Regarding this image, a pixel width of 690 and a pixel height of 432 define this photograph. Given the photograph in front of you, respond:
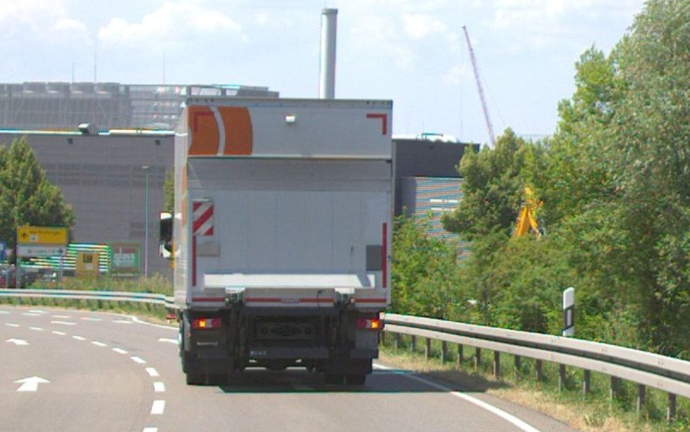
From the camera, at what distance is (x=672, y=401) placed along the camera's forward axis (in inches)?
1123

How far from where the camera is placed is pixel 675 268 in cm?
7587

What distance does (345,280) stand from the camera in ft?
118

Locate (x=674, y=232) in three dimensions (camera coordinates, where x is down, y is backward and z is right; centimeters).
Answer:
(41, -7626, 852)

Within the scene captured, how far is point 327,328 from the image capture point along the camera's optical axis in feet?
120

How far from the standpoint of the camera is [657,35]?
7271 cm

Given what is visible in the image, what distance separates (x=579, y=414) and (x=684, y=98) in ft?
123

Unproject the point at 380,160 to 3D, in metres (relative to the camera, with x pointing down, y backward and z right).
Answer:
(-0.67, -36.12, 0.43)

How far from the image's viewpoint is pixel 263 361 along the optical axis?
3855 centimetres

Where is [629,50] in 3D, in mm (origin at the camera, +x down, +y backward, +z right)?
(-4061, -73408, 7039)

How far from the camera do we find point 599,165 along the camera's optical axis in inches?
2793

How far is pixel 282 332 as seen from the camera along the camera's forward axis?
3659cm

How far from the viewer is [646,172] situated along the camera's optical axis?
228 feet
